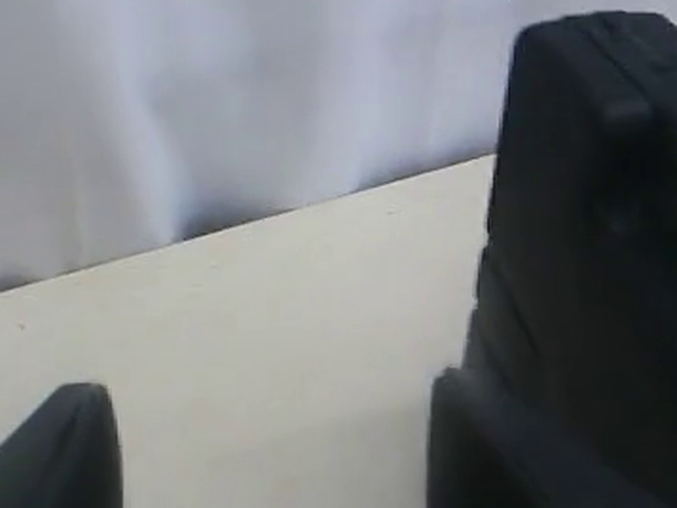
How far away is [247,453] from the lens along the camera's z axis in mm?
469

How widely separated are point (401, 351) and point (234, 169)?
16.2 centimetres

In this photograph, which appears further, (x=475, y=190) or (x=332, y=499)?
(x=475, y=190)

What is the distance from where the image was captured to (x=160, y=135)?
55.3cm

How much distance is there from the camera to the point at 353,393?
1.654 feet

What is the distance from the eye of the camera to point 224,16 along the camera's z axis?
524 millimetres

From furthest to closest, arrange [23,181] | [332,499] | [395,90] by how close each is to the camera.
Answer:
[395,90] > [23,181] > [332,499]

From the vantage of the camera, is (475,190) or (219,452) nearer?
(219,452)

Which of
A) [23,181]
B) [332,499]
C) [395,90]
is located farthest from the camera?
[395,90]

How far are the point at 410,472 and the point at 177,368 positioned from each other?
141 millimetres

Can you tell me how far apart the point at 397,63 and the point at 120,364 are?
0.258 meters

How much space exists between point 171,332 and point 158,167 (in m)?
0.104

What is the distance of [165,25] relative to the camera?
0.512 meters

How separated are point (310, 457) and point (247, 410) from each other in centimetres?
4.5

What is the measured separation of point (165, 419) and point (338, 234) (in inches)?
7.38

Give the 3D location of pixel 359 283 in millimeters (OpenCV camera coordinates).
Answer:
(13, 18, 576)

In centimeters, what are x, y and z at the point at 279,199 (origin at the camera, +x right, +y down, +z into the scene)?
(-4.0, -3.6, 62.5)

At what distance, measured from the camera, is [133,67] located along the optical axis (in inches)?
20.39

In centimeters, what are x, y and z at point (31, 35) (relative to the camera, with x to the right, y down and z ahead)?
(-16.1, -11.5, 47.8)

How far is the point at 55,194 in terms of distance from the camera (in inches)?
21.31

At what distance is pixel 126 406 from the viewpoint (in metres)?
0.490

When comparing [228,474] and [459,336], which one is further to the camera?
[459,336]

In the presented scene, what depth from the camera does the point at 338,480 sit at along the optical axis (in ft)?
1.503
